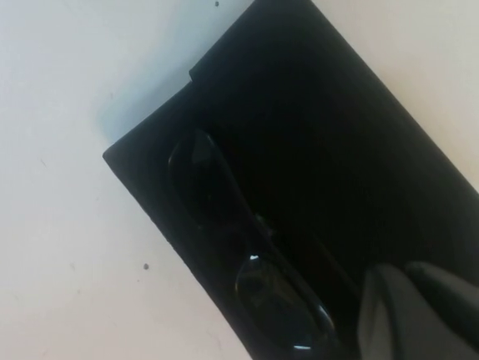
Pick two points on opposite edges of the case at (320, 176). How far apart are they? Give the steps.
True span ≈ 13.0 cm
Opposite edges: (191, 271), (407, 113)
Span in the image = √((407 − 191)² + (271 − 113)²) = 268 px
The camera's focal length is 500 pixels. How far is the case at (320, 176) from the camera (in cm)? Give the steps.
Depth = focal length × true span / span in the image = 500 × 13.0 / 268 = 24.3 cm
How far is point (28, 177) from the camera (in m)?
0.327
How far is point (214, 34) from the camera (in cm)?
31.3
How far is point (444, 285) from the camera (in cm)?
9.9
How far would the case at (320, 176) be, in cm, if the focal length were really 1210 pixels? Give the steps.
Depth = focal length × true span / span in the image = 1210 × 13.0 / 268 = 58.7 cm
